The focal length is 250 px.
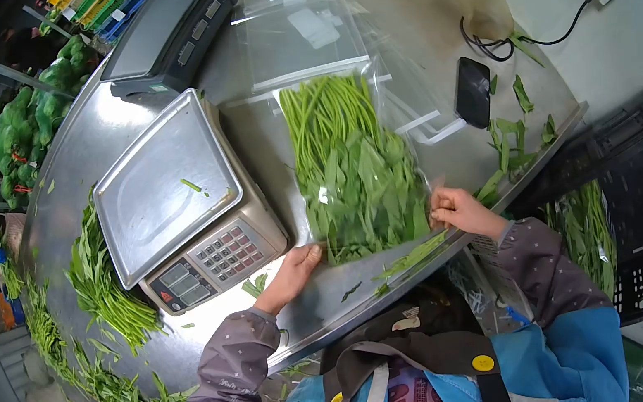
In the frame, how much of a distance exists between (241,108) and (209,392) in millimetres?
522

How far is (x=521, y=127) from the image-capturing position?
42.5 centimetres

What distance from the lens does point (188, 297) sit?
0.43m

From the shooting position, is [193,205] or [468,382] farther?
[193,205]

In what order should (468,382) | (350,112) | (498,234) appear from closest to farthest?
(468,382) < (498,234) < (350,112)

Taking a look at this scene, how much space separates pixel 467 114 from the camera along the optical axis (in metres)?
0.87

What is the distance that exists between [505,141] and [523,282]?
303mm

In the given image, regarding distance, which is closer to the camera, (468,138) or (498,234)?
(498,234)

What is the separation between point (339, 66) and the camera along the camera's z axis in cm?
46.4

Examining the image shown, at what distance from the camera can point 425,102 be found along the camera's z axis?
450mm

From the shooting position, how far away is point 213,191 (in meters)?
0.37

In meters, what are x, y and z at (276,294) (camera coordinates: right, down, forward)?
(-0.065, 0.133, 0.343)

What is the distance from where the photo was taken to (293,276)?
351 millimetres

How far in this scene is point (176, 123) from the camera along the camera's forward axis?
0.39 metres

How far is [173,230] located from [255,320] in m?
0.20

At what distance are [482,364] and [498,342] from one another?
46 millimetres

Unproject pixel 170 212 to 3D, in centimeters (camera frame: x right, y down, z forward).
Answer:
(-25.7, 1.5, 37.7)

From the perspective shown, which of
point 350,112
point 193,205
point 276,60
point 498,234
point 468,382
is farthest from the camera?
point 276,60

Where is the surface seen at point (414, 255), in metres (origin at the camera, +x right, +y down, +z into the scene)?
(0.171, 0.099, 0.438)

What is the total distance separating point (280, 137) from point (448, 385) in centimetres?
46.5

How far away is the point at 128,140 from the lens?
0.54m

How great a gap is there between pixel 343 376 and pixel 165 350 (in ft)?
1.78
